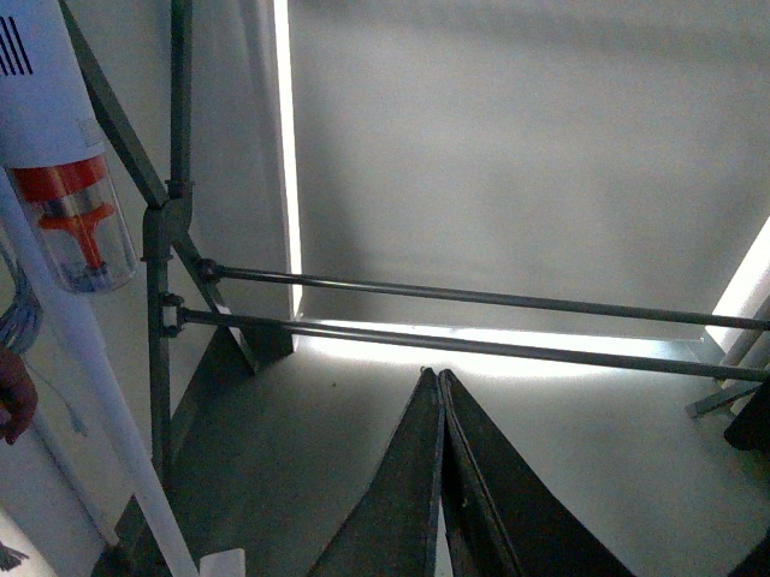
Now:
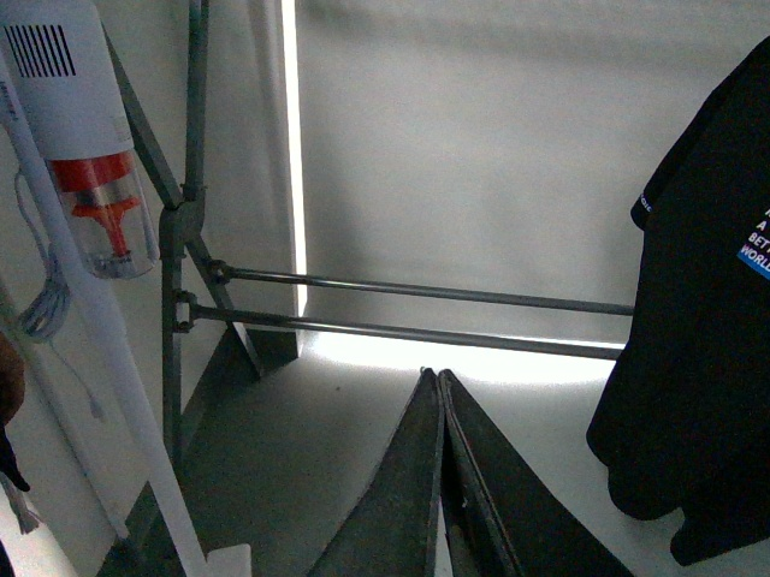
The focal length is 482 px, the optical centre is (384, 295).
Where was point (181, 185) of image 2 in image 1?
[165, 182]
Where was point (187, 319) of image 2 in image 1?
[174, 323]
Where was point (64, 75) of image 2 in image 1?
[19, 73]
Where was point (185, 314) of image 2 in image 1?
[173, 318]
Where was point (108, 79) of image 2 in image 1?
[72, 77]
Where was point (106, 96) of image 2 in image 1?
[70, 96]
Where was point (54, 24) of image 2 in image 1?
[5, 16]
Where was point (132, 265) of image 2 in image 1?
[109, 277]
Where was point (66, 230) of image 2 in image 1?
[33, 242]
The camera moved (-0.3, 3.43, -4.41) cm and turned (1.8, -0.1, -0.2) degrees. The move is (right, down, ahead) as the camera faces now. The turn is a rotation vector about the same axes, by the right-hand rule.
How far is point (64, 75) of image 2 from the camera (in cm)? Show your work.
Match in image 1: (19, 73)
Lens distortion: small
With the camera's turn undone = (19, 73) rotated by (-1.8, 0.1, 0.2) degrees = (26, 90)
Disparity in x = 26 − 64 = -38 px
Pixels from centre = 26 − 384 = -358 px
Depth = (focal length × move right − pixels from centre × move ahead) ÷ disparity = (482 × (-0.3) − (-358) × (-4.41)) ÷ (-38) = (-144.6 − 1578.78) ÷ (-38) = -1723.38 ÷ (-38) = 45.4 cm
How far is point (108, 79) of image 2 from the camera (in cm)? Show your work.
Match in image 1: (72, 77)
Lens distortion: small
With the camera's turn undone = (72, 77) rotated by (-1.8, 0.1, 0.2) degrees = (78, 94)
Disparity in x = 78 − 108 = -30 px
Pixels from centre = 78 − 384 = -306 px
Depth = (focal length × move right − pixels from centre × move ahead) ÷ disparity = (482 × (-0.3) − (-306) × (-4.41)) ÷ (-30) = (-144.6 − 1349.46) ÷ (-30) = -1494.06 ÷ (-30) = 49.8 cm
